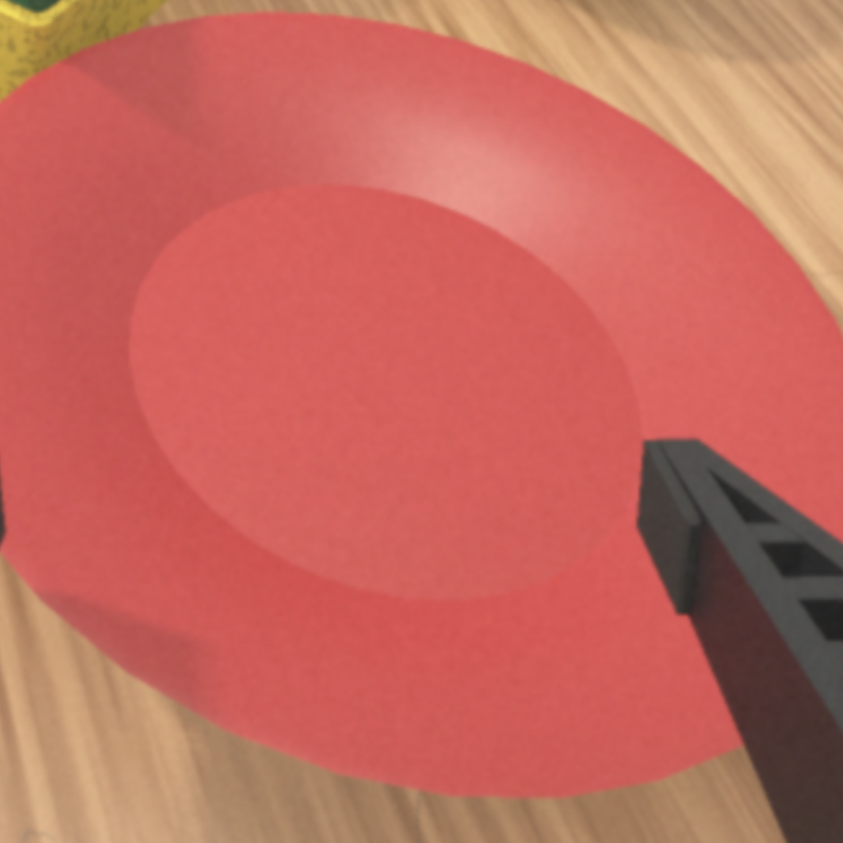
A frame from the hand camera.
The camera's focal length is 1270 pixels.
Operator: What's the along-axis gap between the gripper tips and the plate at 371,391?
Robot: Looks like 60 millimetres.
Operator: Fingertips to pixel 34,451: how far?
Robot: I'd put it at 47 millimetres.
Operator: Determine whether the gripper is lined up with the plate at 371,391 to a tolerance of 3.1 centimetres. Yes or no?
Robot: Yes.
